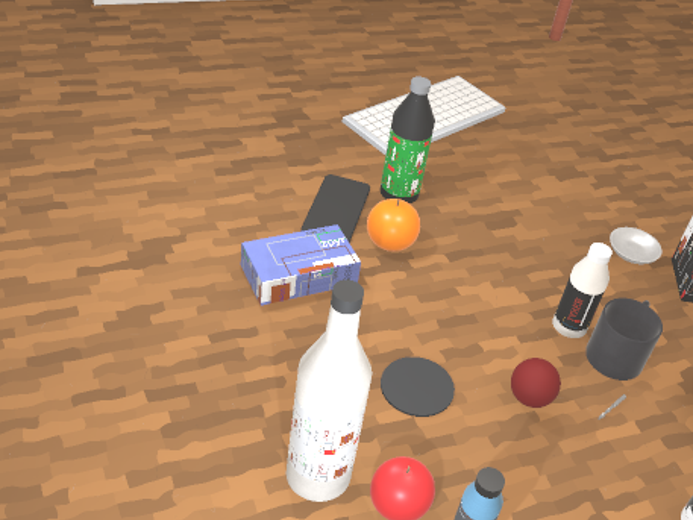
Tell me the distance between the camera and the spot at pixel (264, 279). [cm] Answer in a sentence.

The camera is 118.6cm from the spot at pixel (264, 279).

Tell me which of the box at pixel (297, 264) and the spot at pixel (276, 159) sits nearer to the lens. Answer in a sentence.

That's the box at pixel (297, 264).

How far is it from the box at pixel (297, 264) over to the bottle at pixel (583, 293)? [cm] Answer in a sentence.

It comes to 39.6cm.

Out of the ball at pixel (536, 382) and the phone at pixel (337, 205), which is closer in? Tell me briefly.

Going with the ball.

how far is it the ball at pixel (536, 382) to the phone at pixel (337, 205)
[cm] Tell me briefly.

Somewhere around 45.8cm.

